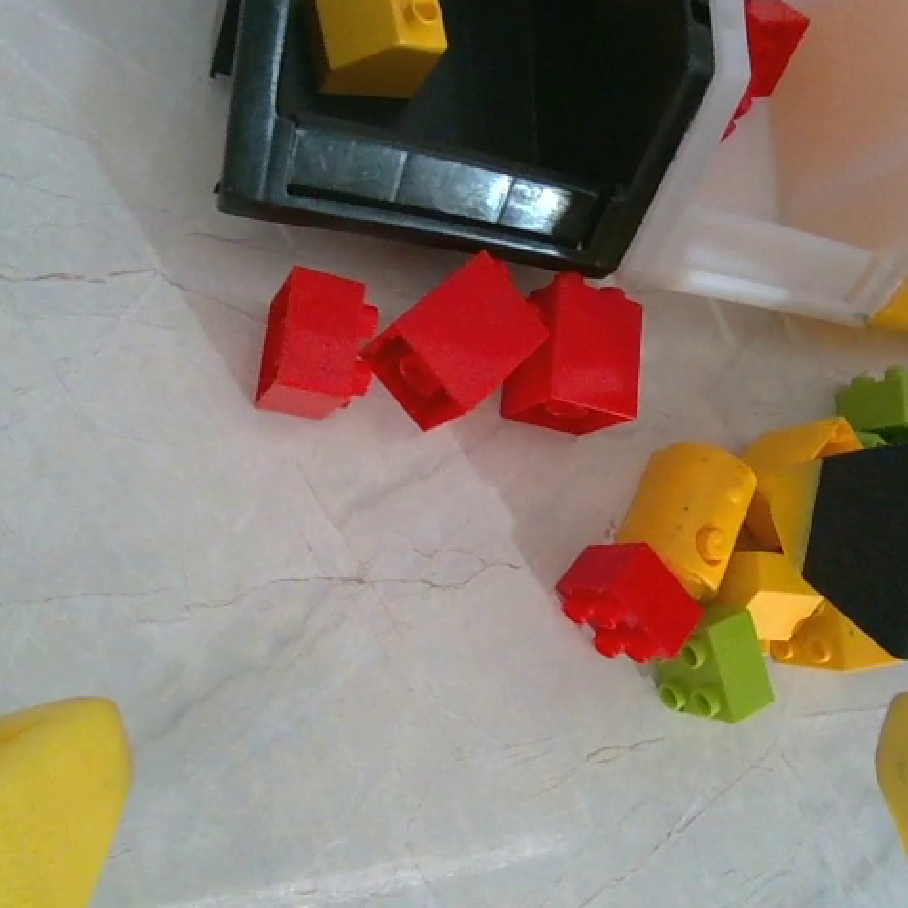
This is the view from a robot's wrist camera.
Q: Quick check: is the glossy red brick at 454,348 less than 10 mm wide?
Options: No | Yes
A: No
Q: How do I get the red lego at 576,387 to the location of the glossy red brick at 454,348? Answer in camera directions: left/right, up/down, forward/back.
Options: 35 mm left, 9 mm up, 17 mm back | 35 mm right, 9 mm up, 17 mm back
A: 35 mm left, 9 mm up, 17 mm back
